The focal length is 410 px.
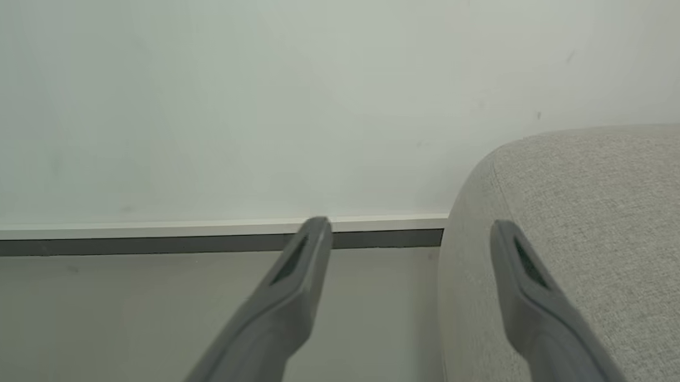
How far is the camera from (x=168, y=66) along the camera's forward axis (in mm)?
609

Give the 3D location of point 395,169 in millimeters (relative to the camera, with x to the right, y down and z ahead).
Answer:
(87, -35, 657)

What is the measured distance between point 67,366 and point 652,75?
928 millimetres

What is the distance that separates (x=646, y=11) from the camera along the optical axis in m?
0.476

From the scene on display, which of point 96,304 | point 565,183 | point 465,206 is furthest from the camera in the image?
point 96,304

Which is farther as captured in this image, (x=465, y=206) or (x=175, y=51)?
(x=175, y=51)

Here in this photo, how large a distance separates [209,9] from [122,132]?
24.5 centimetres

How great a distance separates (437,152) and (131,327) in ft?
1.762

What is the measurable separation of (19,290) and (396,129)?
68.5 cm

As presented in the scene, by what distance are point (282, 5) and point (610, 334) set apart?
0.522 m

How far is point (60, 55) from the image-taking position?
2.034 feet

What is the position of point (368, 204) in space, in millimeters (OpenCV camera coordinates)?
(47, 23, 701)

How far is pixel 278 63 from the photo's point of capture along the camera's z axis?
58.6 cm

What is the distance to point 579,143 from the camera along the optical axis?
0.315 meters

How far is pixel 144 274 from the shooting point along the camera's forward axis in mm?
755

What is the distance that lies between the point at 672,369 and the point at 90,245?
0.887 m

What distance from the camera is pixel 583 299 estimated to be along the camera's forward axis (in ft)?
0.648

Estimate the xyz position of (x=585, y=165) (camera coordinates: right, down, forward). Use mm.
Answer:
(185, -20, 283)

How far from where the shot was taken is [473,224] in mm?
321

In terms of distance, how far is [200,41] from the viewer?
0.585m

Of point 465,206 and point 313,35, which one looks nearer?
point 465,206

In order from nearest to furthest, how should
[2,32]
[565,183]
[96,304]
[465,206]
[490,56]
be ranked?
[565,183], [465,206], [490,56], [2,32], [96,304]

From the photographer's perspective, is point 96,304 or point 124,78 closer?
point 124,78
